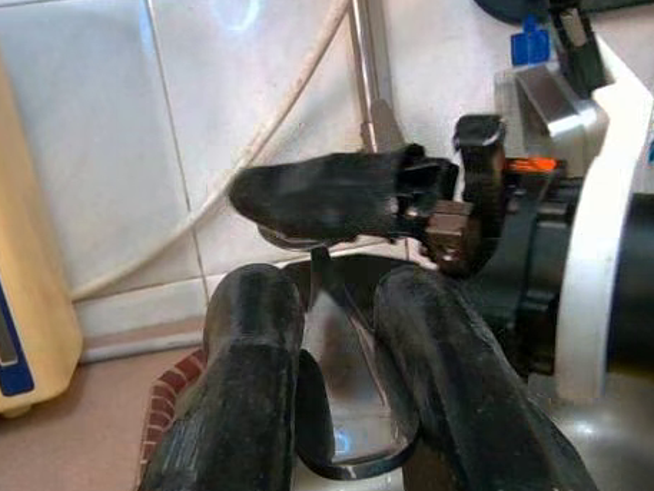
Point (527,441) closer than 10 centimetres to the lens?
Yes.

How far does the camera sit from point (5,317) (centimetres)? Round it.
About 32 centimetres.

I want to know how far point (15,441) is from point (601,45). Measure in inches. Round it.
14 inches

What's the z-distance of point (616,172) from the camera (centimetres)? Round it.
About 13 centimetres from the camera.

